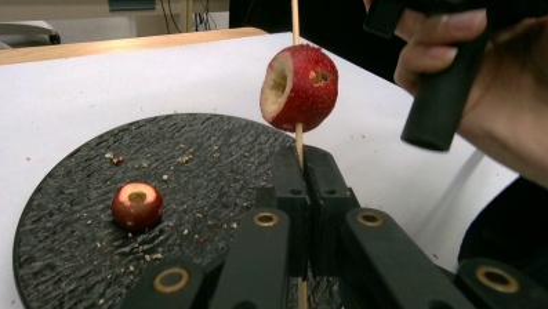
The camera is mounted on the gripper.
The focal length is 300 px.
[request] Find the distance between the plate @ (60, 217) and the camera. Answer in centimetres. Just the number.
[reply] 17.2
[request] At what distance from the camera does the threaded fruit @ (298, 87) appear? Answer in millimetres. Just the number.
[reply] 84
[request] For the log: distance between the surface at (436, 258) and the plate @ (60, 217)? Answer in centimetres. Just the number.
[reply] 25.7
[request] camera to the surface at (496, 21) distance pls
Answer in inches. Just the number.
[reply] 5.9
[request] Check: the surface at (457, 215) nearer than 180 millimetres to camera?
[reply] No
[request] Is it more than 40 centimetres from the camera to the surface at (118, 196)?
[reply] No
